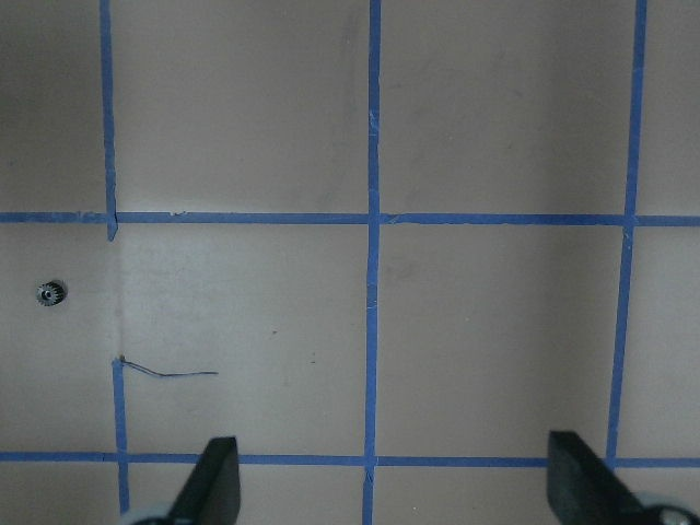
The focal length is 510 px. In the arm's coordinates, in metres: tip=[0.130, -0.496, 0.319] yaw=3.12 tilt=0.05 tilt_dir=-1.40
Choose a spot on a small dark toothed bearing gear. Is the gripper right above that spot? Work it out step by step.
Small dark toothed bearing gear: pixel (51, 292)
Where the gripper would land: (369, 303)
Offset right in the image ≈ -0.300 m
Offset up in the image ≈ 0.017 m
Image right, in the arm's axes = (cos(yaw), sin(yaw)) = (cos(3.12), sin(3.12)) = (-1.000, 0.022)
Image up, in the arm's axes = (-sin(yaw), cos(yaw)) = (-0.022, -1.000)
Move = offset right × image right + offset up × image up = -0.300 × (-1.000, 0.022) + 0.017 × (-0.022, -1.000) = (0.300, -0.024) m
Target = tip + move = (0.130, -0.496) + (0.300, -0.024) = (0.430, -0.520) m
Length of the move = √(0.300² + (-0.024)²) = 0.301 m
Lined up (within 0.02 m)? 0.301 ≥ 0.02, so no
